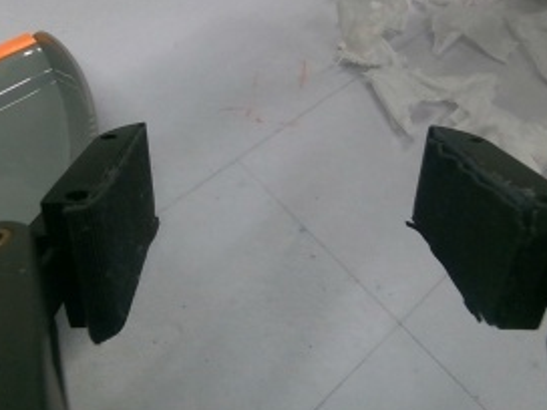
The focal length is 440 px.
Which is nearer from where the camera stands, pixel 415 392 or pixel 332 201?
pixel 415 392

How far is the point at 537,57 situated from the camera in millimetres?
225

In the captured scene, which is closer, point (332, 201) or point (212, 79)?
point (332, 201)

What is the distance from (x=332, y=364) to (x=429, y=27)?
0.181 metres

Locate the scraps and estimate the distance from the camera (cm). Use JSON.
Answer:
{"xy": [485, 47], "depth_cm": 22.7}

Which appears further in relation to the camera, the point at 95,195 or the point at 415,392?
the point at 415,392

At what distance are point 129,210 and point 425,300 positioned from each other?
0.117 metres

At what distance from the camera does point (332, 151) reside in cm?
19.2

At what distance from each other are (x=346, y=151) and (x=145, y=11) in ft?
0.441

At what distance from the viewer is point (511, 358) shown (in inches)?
6.07

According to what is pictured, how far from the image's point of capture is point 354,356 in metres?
0.151

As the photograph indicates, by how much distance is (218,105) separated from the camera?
7.90 inches

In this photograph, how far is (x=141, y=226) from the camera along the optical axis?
9.7cm

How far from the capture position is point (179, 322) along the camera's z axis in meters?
0.152

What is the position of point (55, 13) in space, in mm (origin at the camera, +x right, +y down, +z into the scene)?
(-116, -102, 224)

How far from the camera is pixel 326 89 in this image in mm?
209

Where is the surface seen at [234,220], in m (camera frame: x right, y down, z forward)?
(-0.016, 0.006, 0.173)

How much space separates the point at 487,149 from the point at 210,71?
14.9 centimetres
